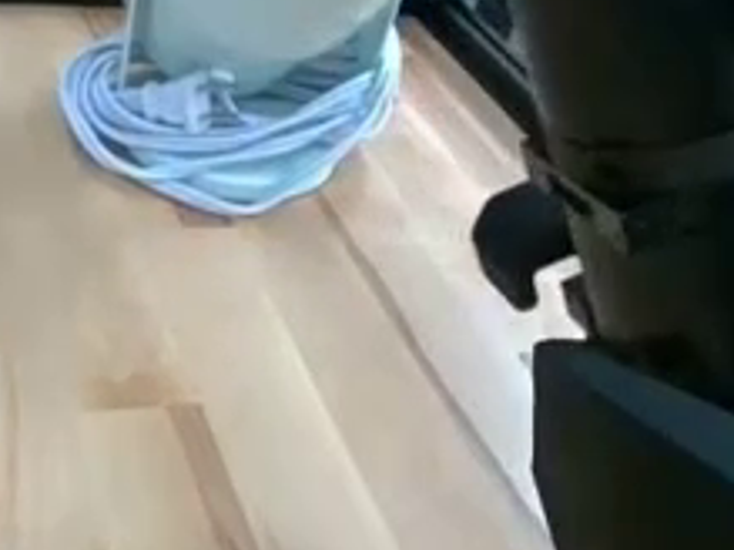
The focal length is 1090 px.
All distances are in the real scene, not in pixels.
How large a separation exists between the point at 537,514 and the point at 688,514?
29.8 cm

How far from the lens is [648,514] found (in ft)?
0.296

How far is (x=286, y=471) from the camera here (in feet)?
1.172

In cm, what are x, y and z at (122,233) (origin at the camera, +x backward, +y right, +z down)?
(-43.0, -9.9, -1.7)

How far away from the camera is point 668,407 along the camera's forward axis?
0.094 m

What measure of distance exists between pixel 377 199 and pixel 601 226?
0.871ft

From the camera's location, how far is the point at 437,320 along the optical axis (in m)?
0.443

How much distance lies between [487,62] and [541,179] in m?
0.387

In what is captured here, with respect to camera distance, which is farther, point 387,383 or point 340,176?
point 340,176

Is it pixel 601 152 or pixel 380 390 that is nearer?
pixel 601 152

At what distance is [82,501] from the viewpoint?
32.3 centimetres

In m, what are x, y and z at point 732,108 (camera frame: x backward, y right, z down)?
(-0.221, 0.069, -0.032)

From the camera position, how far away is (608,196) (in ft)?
0.772

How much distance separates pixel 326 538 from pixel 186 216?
0.164 metres

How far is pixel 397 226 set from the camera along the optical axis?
0.488 meters

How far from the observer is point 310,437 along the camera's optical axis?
0.371m

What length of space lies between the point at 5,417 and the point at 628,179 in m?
0.210

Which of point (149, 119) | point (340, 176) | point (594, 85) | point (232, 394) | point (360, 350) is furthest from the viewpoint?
point (340, 176)

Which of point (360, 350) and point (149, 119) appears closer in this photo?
point (360, 350)

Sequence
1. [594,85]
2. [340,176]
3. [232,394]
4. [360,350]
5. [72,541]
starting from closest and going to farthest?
[594,85]
[72,541]
[232,394]
[360,350]
[340,176]

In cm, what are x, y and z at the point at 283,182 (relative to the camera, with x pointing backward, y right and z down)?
(-46.8, -3.7, -4.0)

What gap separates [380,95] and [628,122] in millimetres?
274

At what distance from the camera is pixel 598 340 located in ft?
0.870
